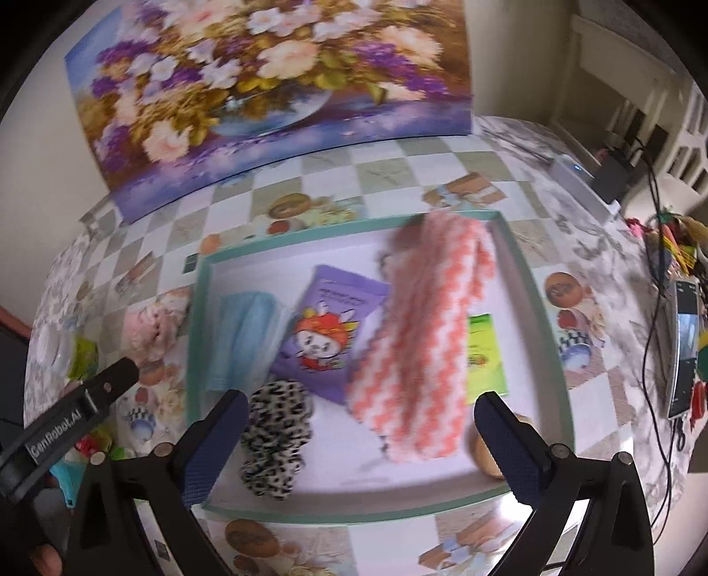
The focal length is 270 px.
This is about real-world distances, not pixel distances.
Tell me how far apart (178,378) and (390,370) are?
20.2cm

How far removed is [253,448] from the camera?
171 mm

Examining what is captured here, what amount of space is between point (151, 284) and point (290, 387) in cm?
25.6

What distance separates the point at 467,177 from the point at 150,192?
46.0 centimetres

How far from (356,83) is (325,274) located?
260 mm

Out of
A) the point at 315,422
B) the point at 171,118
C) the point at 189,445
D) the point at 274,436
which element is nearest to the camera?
the point at 189,445

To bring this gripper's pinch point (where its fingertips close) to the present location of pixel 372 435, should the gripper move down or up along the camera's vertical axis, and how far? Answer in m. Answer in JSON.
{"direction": "down", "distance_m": 0.053}

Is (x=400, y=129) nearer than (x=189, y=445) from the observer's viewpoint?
No

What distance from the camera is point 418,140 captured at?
312 millimetres

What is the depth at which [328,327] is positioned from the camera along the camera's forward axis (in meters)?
0.195

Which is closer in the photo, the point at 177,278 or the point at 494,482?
the point at 494,482

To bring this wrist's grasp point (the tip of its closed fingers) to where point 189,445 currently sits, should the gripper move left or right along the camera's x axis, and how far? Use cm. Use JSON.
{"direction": "left", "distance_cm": 5.3}

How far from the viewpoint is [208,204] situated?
1.012 feet

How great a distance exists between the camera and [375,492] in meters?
0.167

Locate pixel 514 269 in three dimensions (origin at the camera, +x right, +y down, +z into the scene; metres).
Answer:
(0.139, -0.038, 0.212)

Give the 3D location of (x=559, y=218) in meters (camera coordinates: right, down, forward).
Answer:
(0.241, -0.112, 0.247)

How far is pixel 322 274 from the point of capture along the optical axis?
0.222 m

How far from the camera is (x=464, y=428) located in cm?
17.8

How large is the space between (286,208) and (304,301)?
13.5 centimetres

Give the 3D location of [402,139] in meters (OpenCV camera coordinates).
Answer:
(0.060, -0.236, 0.316)

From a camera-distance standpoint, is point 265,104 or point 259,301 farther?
point 265,104

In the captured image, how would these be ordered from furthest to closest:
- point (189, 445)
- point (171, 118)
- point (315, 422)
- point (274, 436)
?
1. point (171, 118)
2. point (315, 422)
3. point (274, 436)
4. point (189, 445)

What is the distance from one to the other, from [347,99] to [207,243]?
0.824ft

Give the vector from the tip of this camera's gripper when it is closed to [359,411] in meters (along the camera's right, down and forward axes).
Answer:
(-0.001, 0.034, 0.053)

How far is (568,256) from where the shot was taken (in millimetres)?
226

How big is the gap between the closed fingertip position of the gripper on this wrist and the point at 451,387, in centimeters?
6.7

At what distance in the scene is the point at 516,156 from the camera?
29.3 centimetres
